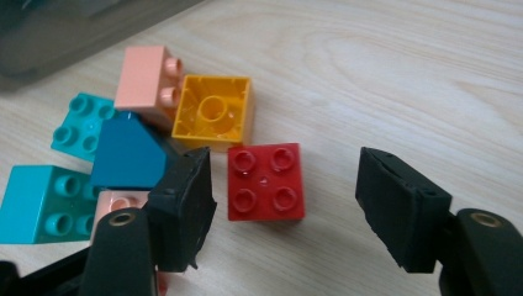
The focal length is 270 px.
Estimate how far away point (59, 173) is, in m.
0.114
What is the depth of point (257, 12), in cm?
16.2
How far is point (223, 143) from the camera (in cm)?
12.1
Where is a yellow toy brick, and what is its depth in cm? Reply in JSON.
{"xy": [212, 121], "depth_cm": 12.0}
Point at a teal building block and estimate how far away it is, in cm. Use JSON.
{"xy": [48, 209], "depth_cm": 10.9}
